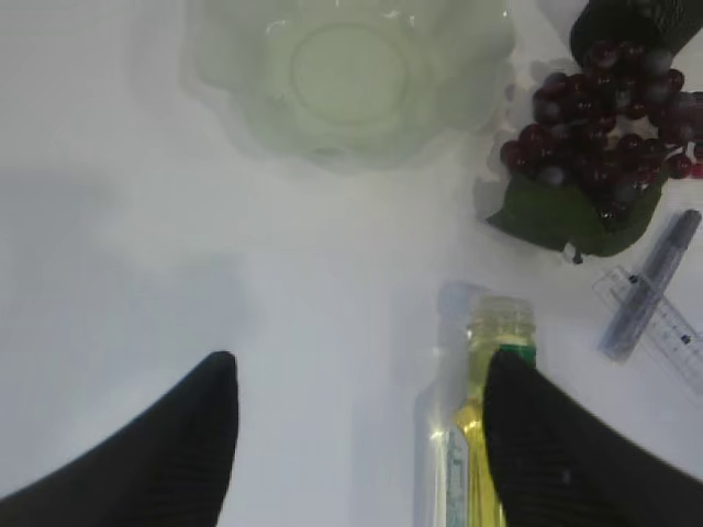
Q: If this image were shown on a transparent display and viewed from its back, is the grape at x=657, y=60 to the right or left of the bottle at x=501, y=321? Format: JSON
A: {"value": "left"}
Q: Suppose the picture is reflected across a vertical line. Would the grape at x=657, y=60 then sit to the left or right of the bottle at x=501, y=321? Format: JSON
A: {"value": "left"}
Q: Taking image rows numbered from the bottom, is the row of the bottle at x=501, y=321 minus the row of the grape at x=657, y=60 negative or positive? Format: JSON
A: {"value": "negative"}
